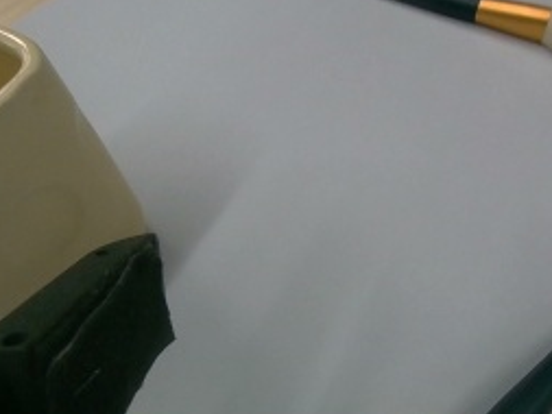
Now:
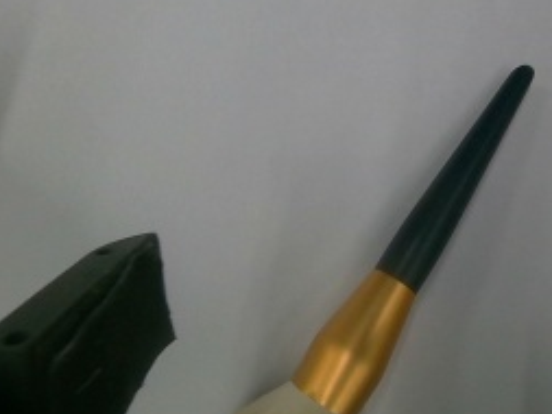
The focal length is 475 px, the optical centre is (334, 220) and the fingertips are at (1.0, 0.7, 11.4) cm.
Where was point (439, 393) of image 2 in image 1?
out of view
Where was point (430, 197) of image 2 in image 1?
[527, 384]
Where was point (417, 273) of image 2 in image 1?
out of view
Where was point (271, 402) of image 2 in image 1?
out of view
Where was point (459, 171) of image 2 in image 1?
out of view
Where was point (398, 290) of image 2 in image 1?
out of view
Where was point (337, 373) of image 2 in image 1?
out of view
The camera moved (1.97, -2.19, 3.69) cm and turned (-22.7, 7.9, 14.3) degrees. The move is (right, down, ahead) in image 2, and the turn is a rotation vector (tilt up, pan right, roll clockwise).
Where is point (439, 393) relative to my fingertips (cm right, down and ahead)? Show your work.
In image 1: out of view, so can't triangulate
Depth ≈ 16.7 cm
Right of the camera = (x − centre x) × depth ÷ focal length = (439 − 334) × 16.7 ÷ 475 = 3.7 cm
Down from the camera = (y − centre y) × depth ÷ focal length = (393 − 220) × 16.7 ÷ 475 = 6.1 cm
Offset = (right, down, depth) − fingertips = (3.7, 6.1, 16.7) − (1.0, 0.7, 11.4) = (2.7, 5.4, 5.3) cm
Between the fingers? no
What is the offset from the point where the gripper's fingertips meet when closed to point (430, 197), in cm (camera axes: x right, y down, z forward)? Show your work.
In image 1: (527, 384)
Lens distortion: small
With the camera's turn undone = (527, 384) rotated by (22.7, -7.9, -14.3) degrees = (458, 148)
Shift in y = 148 − 197 = -49 px
Pixels from centre = 148 − 220 = -72 px
Depth = (focal length × move down − pixels from centre × move ahead) ÷ shift = (475 × (-2.19) − (-72) × 3.69) ÷ (-49) = (-1040.25 − (-265.68)) ÷ (-49) = -774.57 ÷ (-49) = 15.8 cm
Right of the camera = (x − centre x) × depth ÷ focal length = (430 − 334) × 15.8 ÷ 475 = 3.2 cm
Down from the camera = (y − centre y) × depth ÷ focal length = (197 − 220) × 15.8 ÷ 475 = -0.8 cm
Offset = (right, down, depth) − fingertips = (3.2, -0.8, 15.8) − (1.0, 0.7, 11.4) = (2.2, -1.5, 4.4) cm
Between the fingers? no
